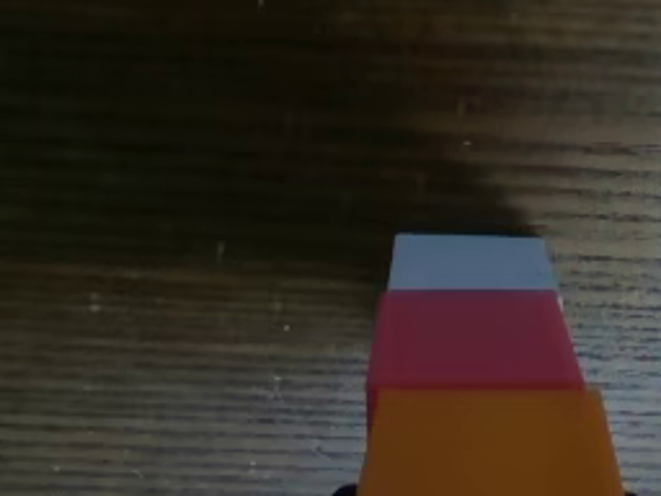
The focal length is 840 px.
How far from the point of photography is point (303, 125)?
141 mm

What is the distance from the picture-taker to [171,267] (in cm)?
15.2

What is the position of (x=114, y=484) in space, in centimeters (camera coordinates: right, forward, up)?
(-3.9, 16.8, -4.4)

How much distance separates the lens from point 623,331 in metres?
0.146

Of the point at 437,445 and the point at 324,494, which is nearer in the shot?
the point at 437,445

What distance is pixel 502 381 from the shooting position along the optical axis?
3.78 inches

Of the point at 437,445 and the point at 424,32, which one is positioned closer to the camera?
the point at 437,445

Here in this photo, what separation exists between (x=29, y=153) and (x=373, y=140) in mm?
57

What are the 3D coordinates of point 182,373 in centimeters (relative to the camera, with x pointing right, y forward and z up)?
(-2.6, 15.8, -2.3)

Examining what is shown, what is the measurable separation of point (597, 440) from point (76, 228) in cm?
10.0

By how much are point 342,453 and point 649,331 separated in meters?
0.062

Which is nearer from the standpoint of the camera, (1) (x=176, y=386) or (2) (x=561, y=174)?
(2) (x=561, y=174)

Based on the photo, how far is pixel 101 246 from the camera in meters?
0.152

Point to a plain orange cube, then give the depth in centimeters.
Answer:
(489, 489), 7.9 centimeters

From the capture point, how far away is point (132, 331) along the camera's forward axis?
0.157m

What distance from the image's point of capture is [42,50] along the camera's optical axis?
14.2 centimetres

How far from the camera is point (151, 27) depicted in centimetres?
13.9

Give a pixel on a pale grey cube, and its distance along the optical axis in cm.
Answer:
(466, 264), 13.1 cm

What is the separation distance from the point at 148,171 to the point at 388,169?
0.040m

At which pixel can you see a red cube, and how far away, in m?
[473, 339], 0.106 m
